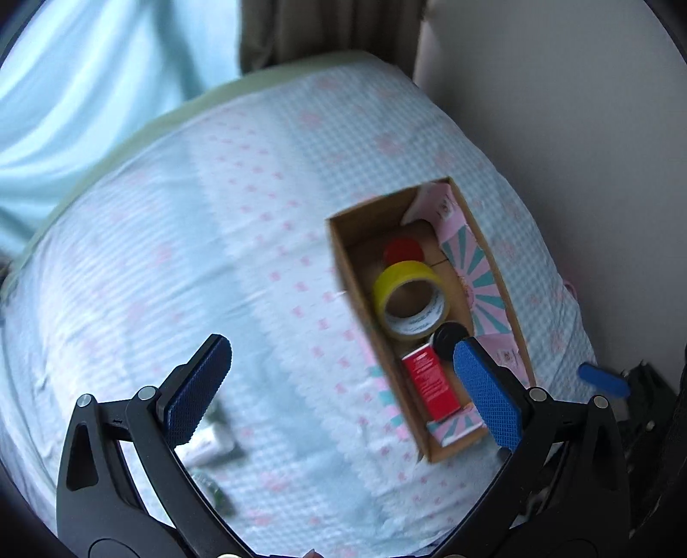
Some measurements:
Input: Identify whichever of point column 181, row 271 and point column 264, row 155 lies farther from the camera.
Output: Point column 264, row 155, I'd say.
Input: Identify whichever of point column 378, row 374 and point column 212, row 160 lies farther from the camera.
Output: Point column 212, row 160, I'd say.
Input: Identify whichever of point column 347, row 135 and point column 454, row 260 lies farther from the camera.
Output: Point column 347, row 135, I'd say.
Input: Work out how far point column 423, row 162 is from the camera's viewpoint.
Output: 17.0 inches.
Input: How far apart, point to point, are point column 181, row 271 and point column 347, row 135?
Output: Somewhere around 14.4 inches.
